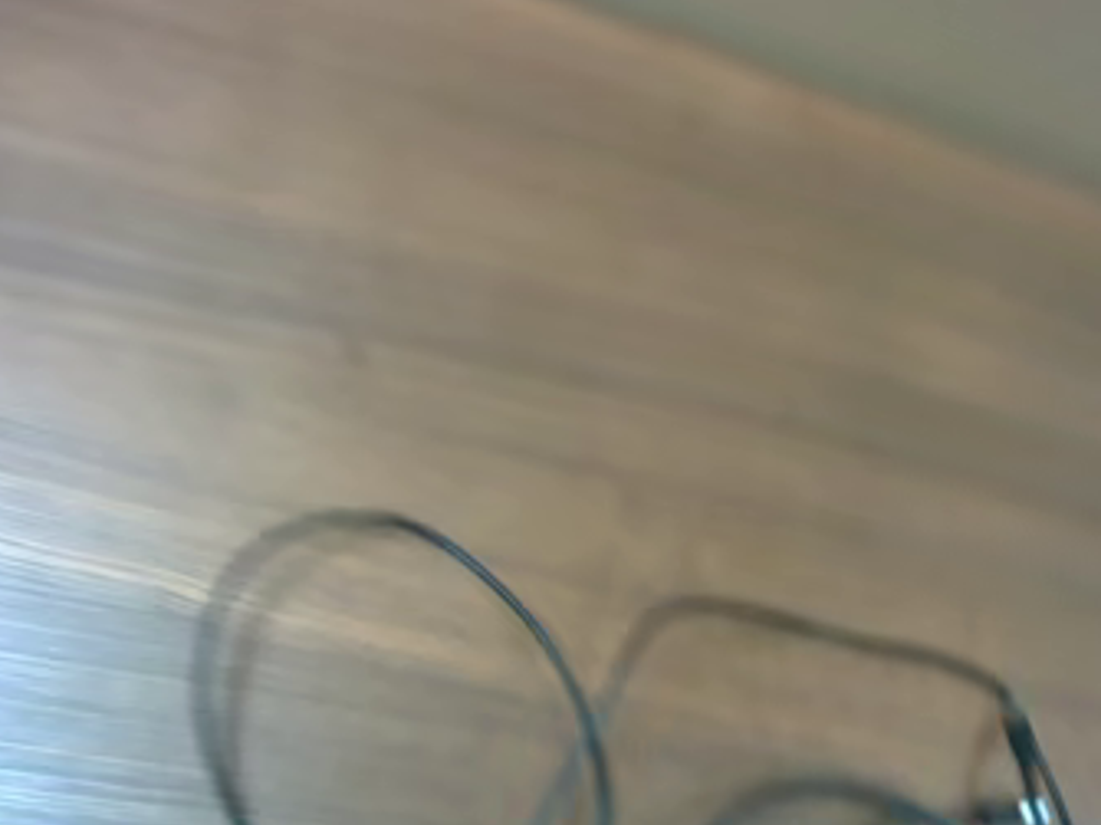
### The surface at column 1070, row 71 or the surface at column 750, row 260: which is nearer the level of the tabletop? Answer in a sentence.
The one that's lower is the surface at column 750, row 260.

